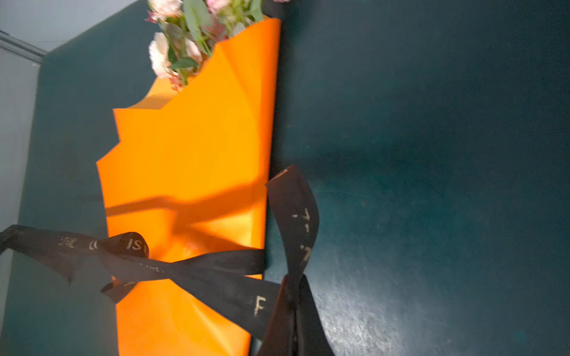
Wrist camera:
Quick one: depth of the point at <444, 208>?
A. 30 cm
B. 18 cm
-> B. 18 cm
what's the real distance the point at <55, 324> to the point at <117, 152>
A. 77 cm
B. 36 cm
-> B. 36 cm
Please determine how far apart the point at <444, 208> and the point at <392, 218> are.
A. 2 cm
B. 1 cm
C. 4 cm
-> C. 4 cm
How far off is the point at <73, 200> from whoever took this picture?
A. 42 cm
B. 22 cm
C. 78 cm
D. 12 cm
-> A. 42 cm
Distance of the point at <55, 324> from the lens?
A. 39 cm
B. 165 cm
C. 80 cm
D. 340 cm
-> A. 39 cm
